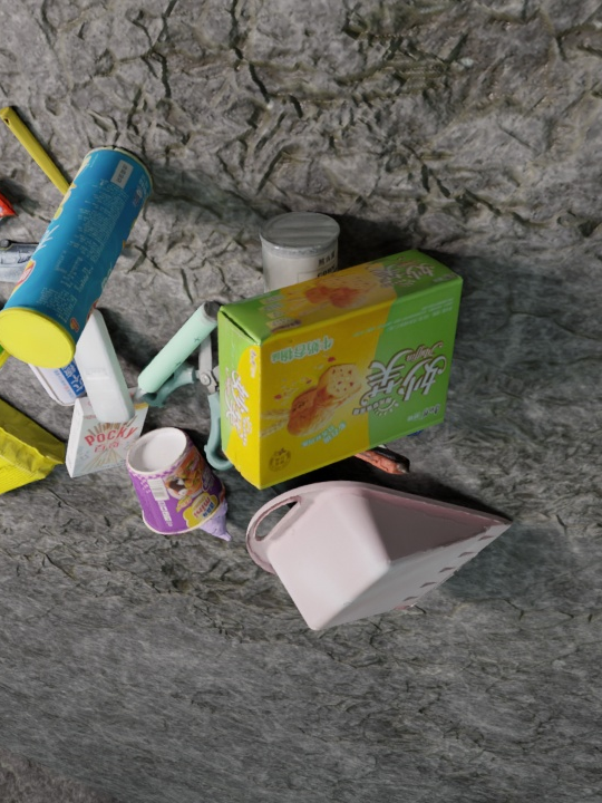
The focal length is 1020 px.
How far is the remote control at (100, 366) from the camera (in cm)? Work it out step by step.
Opposite edges: (92, 311), (129, 420)
Real span parallel to the image plane ≈ 13.0 cm
Span in pixels = √((129 − 92)² + (420 − 311)²) = 115 px
Distance = focal length × real span ÷ span in pixels = 1020 × 13.0 ÷ 115 = 115.3 cm
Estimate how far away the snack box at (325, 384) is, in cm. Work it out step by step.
Opposite edges: (218, 397), (457, 322)
Real span parallel to the image plane ≈ 22.1 cm
Span in pixels = √((457 − 218)² + (397 − 322)²) = 250 px
Distance = focal length × real span ÷ span in pixels = 1020 × 22.1 ÷ 250 = 90.2 cm
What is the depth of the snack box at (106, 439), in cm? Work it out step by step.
Opposite edges: (69, 435), (140, 435)
Real span parallel to the image plane ≈ 8.8 cm
Span in pixels = 140 − 69 = 71 px
Distance = focal length × real span ÷ span in pixels = 1020 × 8.8 ÷ 71 = 126.4 cm
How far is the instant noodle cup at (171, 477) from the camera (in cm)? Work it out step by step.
Opposite edges: (176, 427), (176, 534)
Real span parallel to the image plane ≈ 13.4 cm
Span in pixels = 534 − 427 = 107 px
Distance = focal length × real span ÷ span in pixels = 1020 × 13.4 ÷ 107 = 127.7 cm
